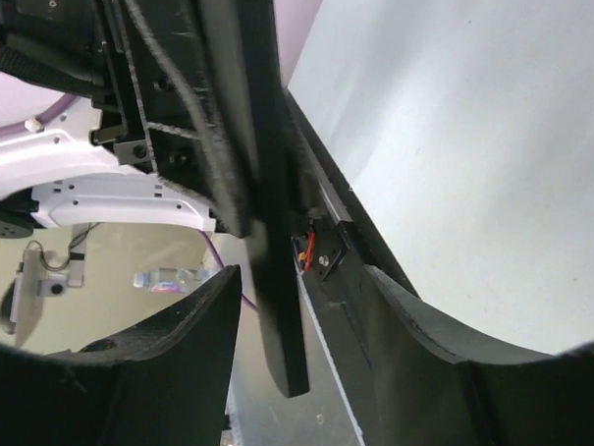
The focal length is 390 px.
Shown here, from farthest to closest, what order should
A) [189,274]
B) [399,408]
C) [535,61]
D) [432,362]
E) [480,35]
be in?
[189,274], [480,35], [535,61], [399,408], [432,362]

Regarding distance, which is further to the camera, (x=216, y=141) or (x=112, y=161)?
(x=112, y=161)

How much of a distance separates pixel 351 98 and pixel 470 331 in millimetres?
472

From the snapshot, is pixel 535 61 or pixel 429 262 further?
pixel 429 262

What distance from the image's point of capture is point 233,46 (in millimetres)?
94

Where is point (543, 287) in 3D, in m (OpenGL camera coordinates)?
(0.177, -0.046, -0.270)

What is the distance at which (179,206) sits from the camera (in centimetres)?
44.5

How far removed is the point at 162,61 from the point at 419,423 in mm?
121

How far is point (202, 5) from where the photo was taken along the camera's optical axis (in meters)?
0.110

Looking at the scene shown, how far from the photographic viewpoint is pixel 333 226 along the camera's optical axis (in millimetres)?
506

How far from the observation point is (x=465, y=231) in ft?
1.093

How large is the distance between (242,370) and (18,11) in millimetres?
674

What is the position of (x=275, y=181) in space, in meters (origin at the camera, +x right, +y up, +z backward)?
(-0.006, 0.011, -0.104)

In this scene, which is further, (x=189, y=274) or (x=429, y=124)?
(x=189, y=274)

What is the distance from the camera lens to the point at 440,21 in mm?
386

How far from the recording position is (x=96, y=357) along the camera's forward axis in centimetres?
6.1

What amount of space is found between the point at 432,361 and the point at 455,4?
1.349 ft

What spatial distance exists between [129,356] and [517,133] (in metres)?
0.326

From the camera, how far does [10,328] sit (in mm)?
647

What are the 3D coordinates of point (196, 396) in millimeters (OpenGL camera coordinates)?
(-22, -38, -83)

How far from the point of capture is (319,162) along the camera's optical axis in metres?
0.577

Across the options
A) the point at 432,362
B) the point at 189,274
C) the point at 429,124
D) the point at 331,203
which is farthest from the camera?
the point at 189,274

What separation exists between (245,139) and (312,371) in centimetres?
47.6
